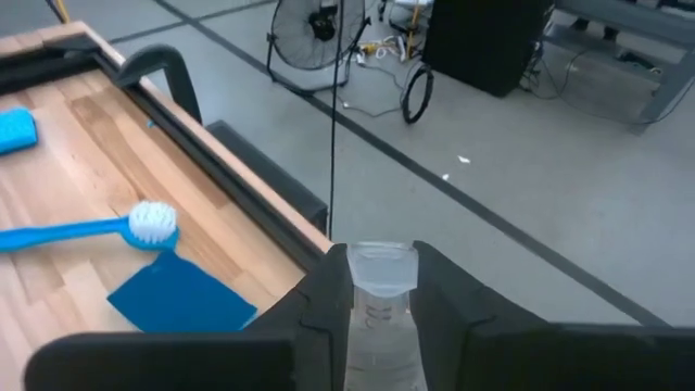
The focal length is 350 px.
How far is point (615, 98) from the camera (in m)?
2.19
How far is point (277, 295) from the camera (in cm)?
30.2
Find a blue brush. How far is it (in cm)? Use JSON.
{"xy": [148, 229], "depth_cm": 30.2}
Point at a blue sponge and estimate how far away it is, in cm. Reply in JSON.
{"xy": [17, 128], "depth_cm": 39.9}
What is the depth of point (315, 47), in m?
1.92
